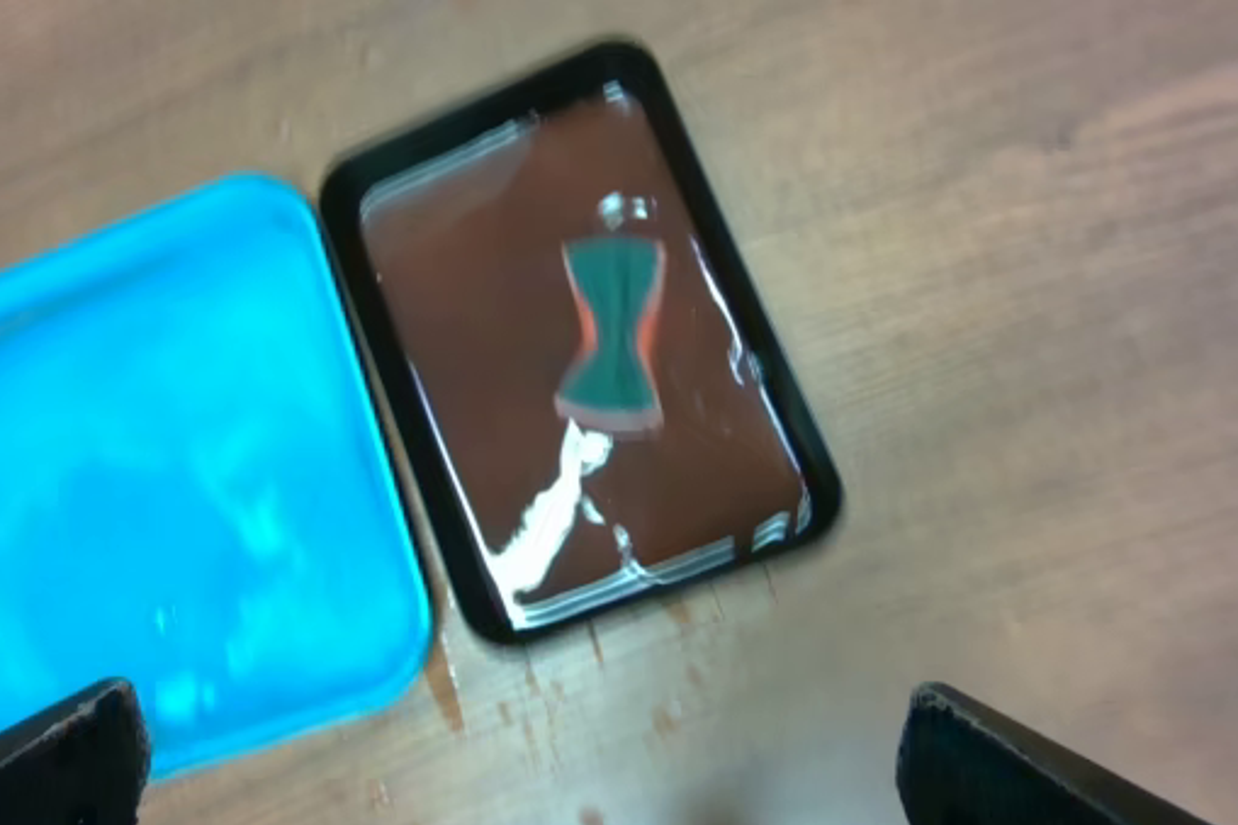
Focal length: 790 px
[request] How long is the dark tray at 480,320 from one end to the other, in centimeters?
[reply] approximately 28.4cm
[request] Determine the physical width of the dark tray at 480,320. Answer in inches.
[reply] approximately 7.9in
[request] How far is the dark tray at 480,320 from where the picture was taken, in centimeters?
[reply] approximately 43.0cm
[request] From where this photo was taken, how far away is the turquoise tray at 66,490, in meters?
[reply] approximately 0.467m
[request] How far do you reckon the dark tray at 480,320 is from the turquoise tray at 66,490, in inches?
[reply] approximately 10.6in
